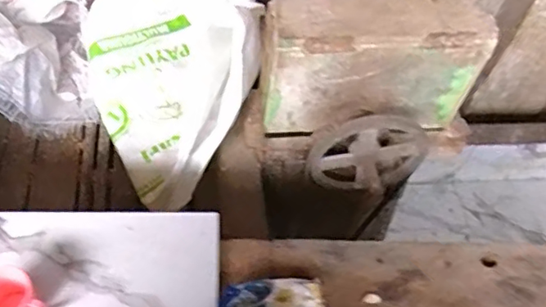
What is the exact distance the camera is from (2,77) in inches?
50.04

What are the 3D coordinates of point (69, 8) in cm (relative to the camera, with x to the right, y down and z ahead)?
(-57.0, -40.5, 149.4)

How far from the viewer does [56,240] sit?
2.400 feet

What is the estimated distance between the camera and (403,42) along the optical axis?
39.18 inches

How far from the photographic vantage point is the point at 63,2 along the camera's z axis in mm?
1429

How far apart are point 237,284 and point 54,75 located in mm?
986

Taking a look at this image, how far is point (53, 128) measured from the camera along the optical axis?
1.351 metres

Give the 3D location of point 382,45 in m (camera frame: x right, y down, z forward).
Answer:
(0.166, -0.172, 0.987)

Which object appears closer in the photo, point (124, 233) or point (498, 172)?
point (124, 233)

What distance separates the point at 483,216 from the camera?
1907mm

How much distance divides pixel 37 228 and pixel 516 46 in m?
1.643

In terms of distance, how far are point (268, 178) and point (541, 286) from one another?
1.716 ft

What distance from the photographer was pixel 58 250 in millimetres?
722

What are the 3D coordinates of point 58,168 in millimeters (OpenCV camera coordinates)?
(-552, 35, 1335)

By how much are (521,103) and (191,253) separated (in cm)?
165.4

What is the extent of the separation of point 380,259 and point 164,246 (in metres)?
0.292

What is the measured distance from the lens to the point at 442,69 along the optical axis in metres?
1.048

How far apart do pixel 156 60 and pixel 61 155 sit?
0.348m

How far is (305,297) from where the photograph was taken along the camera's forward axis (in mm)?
694
